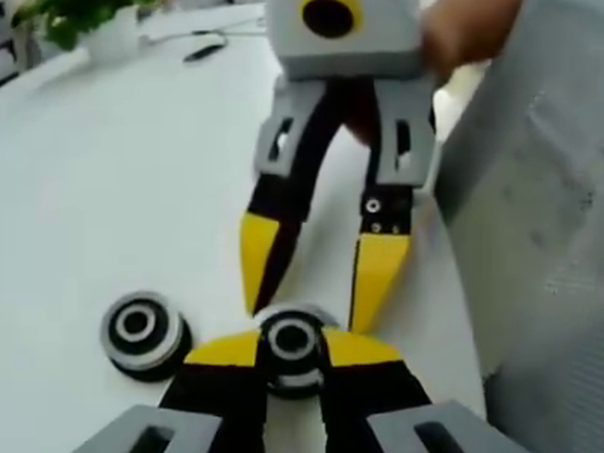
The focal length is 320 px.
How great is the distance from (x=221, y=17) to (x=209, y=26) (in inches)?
9.29

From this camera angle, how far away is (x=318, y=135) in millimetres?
171

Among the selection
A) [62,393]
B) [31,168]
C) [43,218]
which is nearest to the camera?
[62,393]

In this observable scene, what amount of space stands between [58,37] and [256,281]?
741 millimetres

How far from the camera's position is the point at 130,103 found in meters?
0.37

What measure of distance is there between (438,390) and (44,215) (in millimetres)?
297

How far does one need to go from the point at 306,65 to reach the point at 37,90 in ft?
2.52

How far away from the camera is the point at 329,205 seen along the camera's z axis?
8.53 inches

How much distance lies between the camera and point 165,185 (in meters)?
0.23

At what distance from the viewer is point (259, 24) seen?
0.79 meters

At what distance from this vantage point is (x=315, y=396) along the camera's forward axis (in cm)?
12.6

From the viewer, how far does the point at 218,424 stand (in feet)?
0.19

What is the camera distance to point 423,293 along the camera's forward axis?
164 millimetres

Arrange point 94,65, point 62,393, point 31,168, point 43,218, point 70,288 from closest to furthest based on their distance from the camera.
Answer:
point 62,393
point 70,288
point 43,218
point 31,168
point 94,65

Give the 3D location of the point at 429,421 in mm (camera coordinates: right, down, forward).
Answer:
(27, 43, 56)

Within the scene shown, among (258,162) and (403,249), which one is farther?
(258,162)

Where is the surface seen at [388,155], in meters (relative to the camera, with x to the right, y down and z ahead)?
(0.040, -0.032, 0.141)

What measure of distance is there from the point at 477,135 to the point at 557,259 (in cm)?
11.9

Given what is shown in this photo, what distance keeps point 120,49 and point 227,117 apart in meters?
0.51

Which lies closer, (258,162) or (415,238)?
(258,162)

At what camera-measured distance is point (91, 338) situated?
0.14 m

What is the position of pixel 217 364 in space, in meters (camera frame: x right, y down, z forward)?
(-0.023, 0.040, 0.084)
